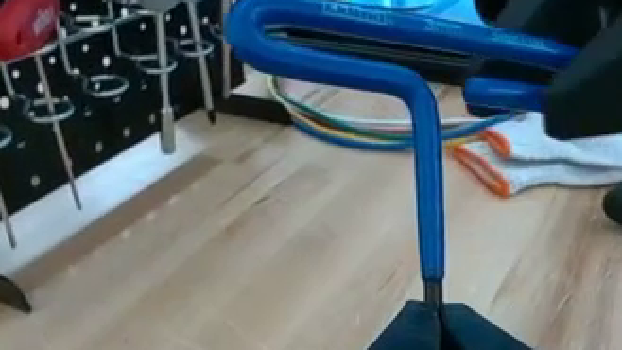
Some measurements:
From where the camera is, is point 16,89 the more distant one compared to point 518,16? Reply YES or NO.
YES

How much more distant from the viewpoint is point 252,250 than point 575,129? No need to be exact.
around 0.26 metres

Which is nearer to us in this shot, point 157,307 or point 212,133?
point 157,307

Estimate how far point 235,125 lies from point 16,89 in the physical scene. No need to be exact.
around 0.20 metres

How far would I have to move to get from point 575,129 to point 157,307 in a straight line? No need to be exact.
around 0.27 metres

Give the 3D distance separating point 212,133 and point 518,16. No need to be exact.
around 0.41 metres

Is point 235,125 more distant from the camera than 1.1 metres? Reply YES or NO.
NO

